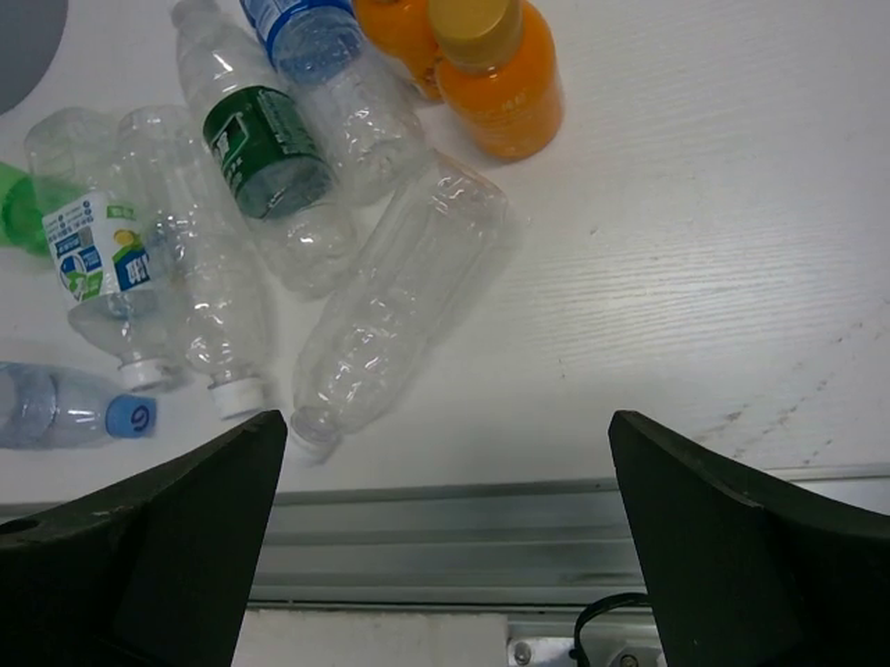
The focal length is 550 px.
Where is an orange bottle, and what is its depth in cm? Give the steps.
Position in the image: (495, 72)
Edge pixels: (439, 83), (556, 69)
Span in the image = √((556 - 439)² + (83 - 69)²) = 118 px
True span ≈ 5.9 cm
Depth = focal length · true span / span in the image = 550 · 5.9 / 118 = 27.5 cm
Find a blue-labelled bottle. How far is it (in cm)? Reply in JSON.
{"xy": [53, 409], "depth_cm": 39.2}
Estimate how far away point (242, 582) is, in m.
0.120
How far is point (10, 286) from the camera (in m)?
0.457
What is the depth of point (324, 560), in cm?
37.3
